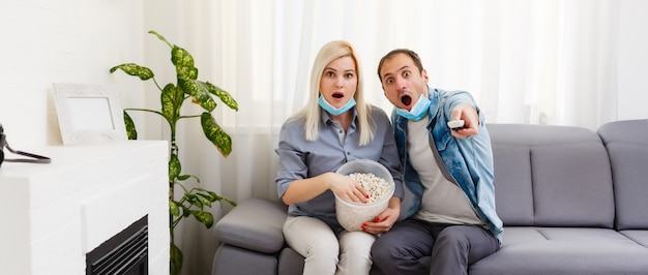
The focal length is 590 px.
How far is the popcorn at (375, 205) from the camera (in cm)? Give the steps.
Edge pixels: (360, 159), (360, 231)
Actual size ≈ 29.4 cm
Size in the image = 231 − 159 = 72 px
Distance = focal length × actual size ÷ size in the image = 590 × 29.4 ÷ 72 = 240.9 cm
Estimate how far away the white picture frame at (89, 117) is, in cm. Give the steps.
Edge pixels: (56, 114), (123, 114)
Actual size ≈ 24.2 cm
Size in the image = 123 − 56 = 67 px
Distance = focal length × actual size ÷ size in the image = 590 × 24.2 ÷ 67 = 213.1 cm
